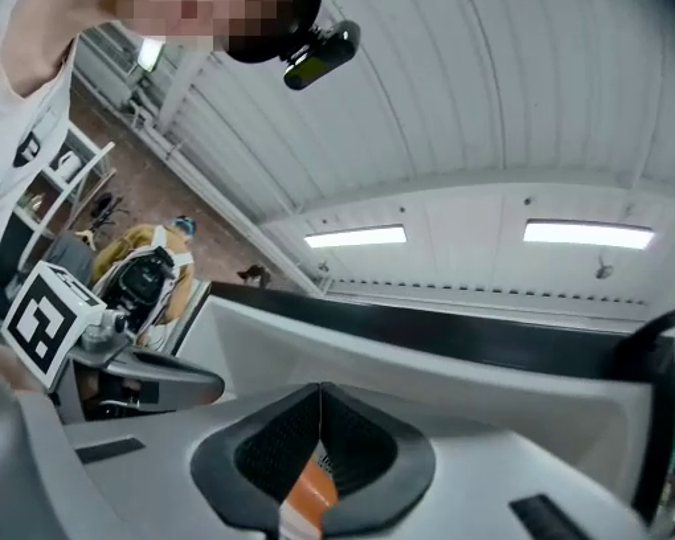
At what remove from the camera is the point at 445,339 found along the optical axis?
91 mm

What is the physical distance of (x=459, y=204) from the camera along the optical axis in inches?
64.85

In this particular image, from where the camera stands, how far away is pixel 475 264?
2.156m

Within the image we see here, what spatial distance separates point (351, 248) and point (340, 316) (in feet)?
8.918

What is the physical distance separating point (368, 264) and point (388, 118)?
1.998 m

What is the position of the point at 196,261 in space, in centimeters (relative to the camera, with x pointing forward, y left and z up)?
(229.2, 186.0, 14.2)

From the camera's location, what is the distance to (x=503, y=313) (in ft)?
7.559

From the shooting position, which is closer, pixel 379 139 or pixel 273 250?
pixel 379 139

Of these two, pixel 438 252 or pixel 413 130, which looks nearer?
pixel 413 130

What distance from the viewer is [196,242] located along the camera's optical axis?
228.2cm

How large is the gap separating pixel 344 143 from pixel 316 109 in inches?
14.24

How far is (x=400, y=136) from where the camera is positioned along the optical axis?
1.374m

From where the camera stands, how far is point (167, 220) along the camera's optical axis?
6.447 feet

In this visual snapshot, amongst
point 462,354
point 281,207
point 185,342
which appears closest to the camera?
point 462,354

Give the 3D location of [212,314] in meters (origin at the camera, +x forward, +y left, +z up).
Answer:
(0.230, 0.165, -0.057)

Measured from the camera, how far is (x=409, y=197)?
62.64 inches

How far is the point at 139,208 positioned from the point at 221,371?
2.722 metres

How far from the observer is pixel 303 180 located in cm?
206.9

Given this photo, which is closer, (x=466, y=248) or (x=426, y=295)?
(x=466, y=248)

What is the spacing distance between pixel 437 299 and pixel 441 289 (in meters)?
0.176

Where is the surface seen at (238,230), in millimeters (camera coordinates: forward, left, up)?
(2656, 1402, 579)

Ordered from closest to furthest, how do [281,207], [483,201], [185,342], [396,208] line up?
[185,342]
[483,201]
[396,208]
[281,207]

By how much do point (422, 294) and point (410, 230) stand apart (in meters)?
1.207
